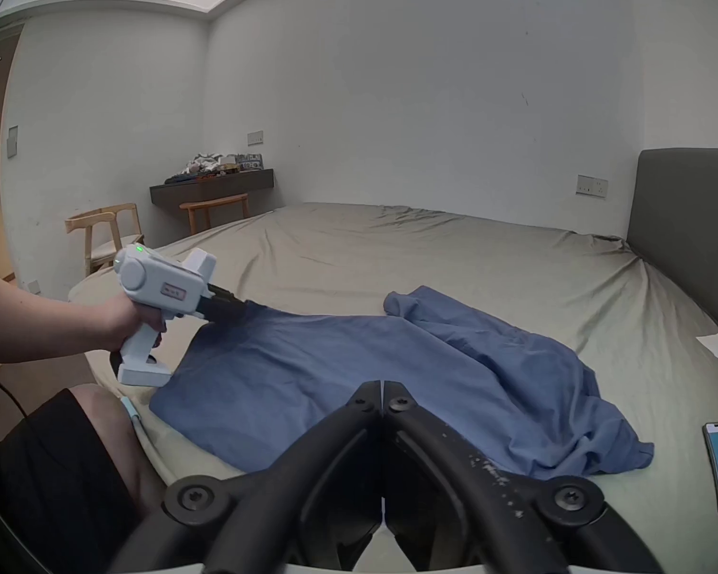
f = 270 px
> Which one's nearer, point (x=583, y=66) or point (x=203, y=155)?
point (x=583, y=66)
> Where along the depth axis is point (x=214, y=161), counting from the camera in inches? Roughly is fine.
69
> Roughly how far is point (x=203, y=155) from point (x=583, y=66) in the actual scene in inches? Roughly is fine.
102
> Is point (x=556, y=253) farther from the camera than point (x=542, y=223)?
no
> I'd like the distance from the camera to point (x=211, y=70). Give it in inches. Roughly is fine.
67
